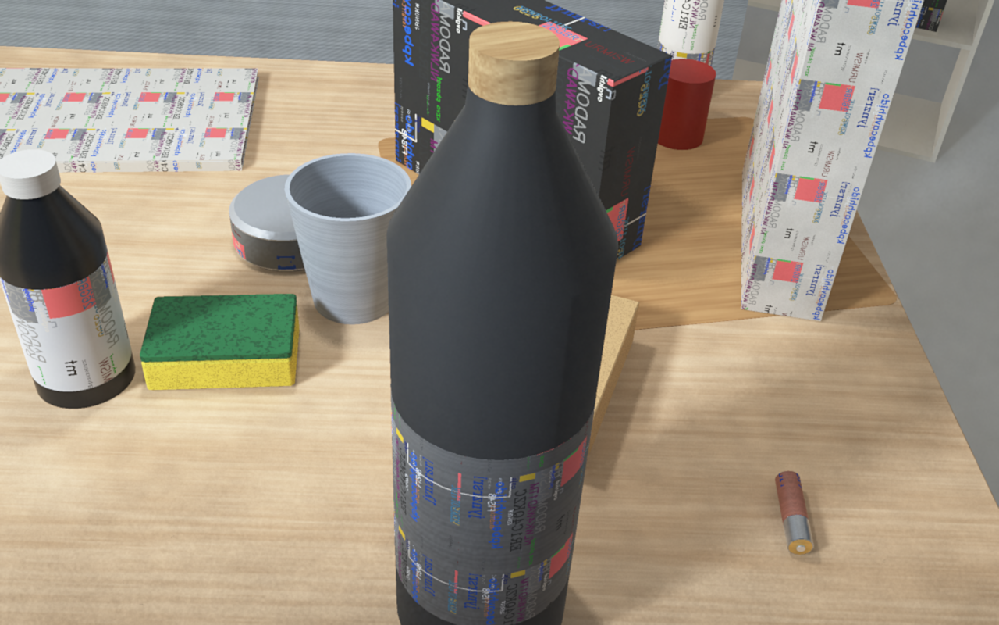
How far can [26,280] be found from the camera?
565mm

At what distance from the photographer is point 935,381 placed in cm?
68.6

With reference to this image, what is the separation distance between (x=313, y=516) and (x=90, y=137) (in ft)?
1.489

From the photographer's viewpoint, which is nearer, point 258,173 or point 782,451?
point 782,451

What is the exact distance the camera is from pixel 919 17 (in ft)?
7.160

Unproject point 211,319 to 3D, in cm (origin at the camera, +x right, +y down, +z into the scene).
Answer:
(-18.4, 0.4, 65.3)

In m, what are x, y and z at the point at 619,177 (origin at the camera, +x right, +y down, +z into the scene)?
(0.084, -0.094, 0.716)

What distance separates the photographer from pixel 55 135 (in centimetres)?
85.7

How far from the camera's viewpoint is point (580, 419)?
414 mm

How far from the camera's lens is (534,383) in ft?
1.249

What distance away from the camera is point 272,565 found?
54.6 centimetres

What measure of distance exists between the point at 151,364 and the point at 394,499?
0.236m

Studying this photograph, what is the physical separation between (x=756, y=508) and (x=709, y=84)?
417mm

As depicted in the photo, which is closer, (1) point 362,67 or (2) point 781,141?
(2) point 781,141

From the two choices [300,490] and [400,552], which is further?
[300,490]

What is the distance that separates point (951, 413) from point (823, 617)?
0.653 ft

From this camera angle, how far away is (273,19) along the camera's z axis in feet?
4.210
